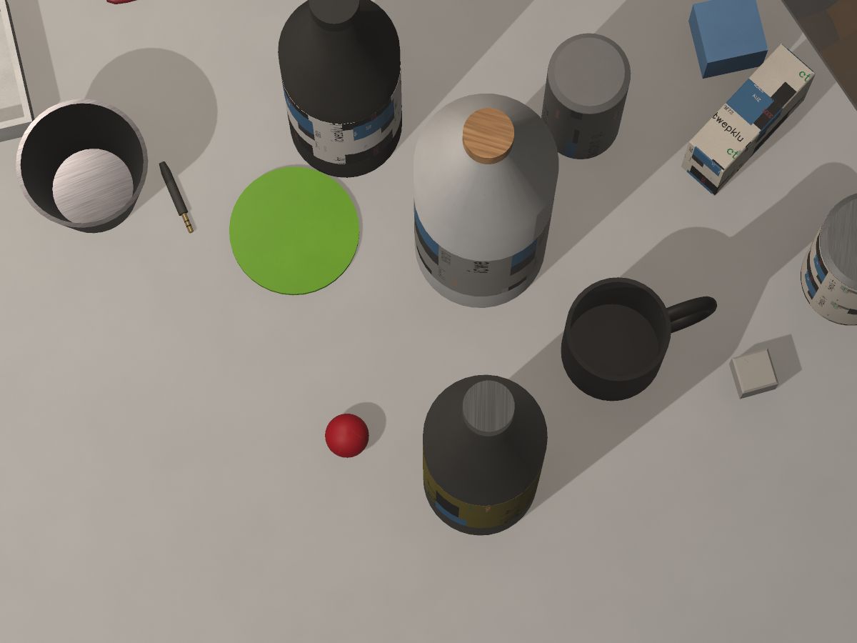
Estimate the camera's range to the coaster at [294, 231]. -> 2.27m.
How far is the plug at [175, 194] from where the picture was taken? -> 2.27m.
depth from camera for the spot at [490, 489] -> 2.04m.
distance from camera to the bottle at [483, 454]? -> 2.01m.
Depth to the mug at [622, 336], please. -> 2.25m.
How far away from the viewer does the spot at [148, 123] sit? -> 2.28m.
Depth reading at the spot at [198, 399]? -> 2.25m.
